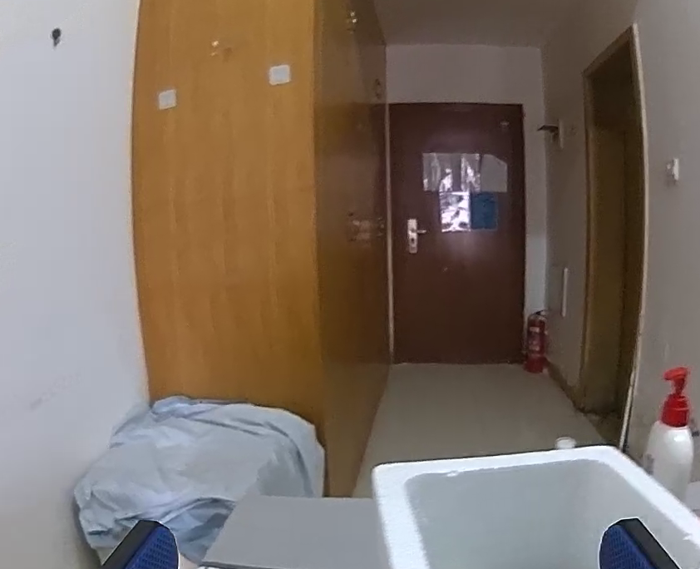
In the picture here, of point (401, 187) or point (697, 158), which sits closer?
point (697, 158)

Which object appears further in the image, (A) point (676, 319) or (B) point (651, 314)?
(B) point (651, 314)

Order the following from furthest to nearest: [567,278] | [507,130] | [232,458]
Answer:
[507,130] → [567,278] → [232,458]

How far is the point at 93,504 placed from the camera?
105.6cm

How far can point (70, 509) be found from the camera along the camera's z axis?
1.081m

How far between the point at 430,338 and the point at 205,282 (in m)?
2.706

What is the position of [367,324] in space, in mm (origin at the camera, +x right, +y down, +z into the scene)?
(84, 195, 2533)

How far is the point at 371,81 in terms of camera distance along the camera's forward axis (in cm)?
281.3

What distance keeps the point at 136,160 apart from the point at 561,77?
2837mm

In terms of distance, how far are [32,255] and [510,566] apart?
1.176 meters

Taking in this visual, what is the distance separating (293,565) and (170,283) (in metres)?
1.214

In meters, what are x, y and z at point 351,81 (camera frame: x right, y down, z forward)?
(-0.006, -0.884, 2.097)

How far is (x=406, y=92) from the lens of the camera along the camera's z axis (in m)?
3.812

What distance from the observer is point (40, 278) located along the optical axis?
108.0 centimetres

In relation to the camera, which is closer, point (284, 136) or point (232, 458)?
point (232, 458)

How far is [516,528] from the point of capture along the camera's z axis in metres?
0.310

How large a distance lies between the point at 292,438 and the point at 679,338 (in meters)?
1.428

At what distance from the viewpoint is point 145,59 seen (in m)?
1.449

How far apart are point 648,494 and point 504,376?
346.0 cm

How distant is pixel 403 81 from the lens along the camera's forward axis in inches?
149.81

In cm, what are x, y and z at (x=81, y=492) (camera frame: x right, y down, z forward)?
(-68.2, 48.6, 107.4)

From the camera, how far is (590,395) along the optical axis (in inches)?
106.77

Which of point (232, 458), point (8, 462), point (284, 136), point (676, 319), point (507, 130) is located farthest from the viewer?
point (507, 130)
